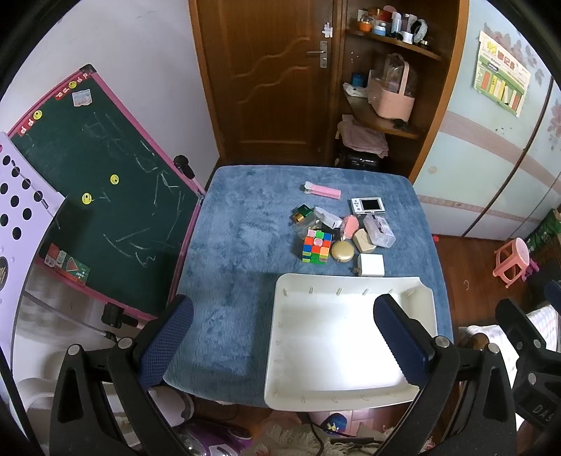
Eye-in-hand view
**Question:** width of the colour cube located at <318, 241>?
**Answer:** 2.1 inches

**Question:** camera to the green chalkboard located at <129, 235> distance pls
**Answer:** 18.7 inches

**Question:** Depth-wise, which is further back, the colour cube located at <318, 241> or the white tray located at <332, 360>?
**Answer:** The colour cube

